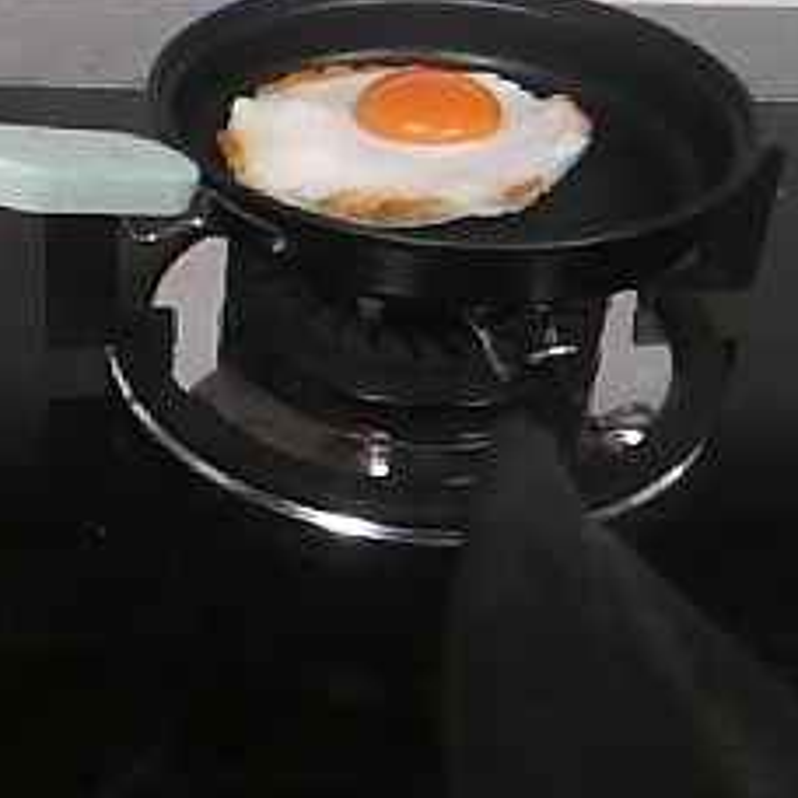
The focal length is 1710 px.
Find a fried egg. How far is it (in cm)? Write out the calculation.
Pixel: (407, 141)
Endpoints: (218, 145), (586, 145)
Size in pixels = 586 − 218 = 368 px
Physical size ≈ 10.2 cm
Depth = focal length × physical size / size in pixels = 1710 × 10.2 / 368 = 47.4 cm
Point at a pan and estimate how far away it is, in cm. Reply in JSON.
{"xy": [680, 141], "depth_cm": 47.5}
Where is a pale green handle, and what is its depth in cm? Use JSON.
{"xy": [68, 169], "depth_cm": 37.5}
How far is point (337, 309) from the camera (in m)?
0.470
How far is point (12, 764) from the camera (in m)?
0.378
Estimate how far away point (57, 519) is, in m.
0.446
